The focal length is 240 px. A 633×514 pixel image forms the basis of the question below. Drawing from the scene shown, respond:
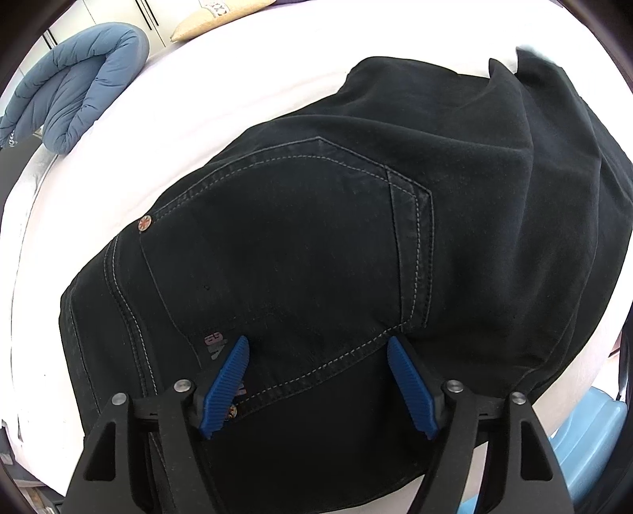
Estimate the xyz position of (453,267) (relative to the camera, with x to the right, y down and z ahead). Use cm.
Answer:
(7.7, -0.1, 12.1)

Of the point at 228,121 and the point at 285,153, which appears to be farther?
the point at 228,121

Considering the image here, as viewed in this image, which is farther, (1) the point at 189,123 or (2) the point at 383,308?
(1) the point at 189,123

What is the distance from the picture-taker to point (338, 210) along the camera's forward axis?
135 mm

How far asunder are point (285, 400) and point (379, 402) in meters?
0.053

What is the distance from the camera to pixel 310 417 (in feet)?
0.397

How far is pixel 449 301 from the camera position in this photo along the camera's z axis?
4.78 inches

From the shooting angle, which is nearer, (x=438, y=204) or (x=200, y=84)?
(x=438, y=204)

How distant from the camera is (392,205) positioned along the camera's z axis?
0.132m

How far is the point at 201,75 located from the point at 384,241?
1.588ft

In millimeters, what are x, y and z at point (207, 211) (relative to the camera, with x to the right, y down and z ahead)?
(-71, -38, 146)

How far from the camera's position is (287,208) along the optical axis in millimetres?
137

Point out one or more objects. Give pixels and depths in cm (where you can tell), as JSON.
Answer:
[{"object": "white bed", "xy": [245, 95], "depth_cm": 26.1}, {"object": "small printed label", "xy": [216, 345]}, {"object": "black pants", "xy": [317, 245], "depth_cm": 13.1}]

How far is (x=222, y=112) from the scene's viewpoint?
0.252 meters

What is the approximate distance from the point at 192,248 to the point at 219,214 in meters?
0.028

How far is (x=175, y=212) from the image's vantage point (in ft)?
0.481

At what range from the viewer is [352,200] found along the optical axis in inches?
5.35

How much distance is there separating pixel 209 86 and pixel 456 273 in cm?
43.3
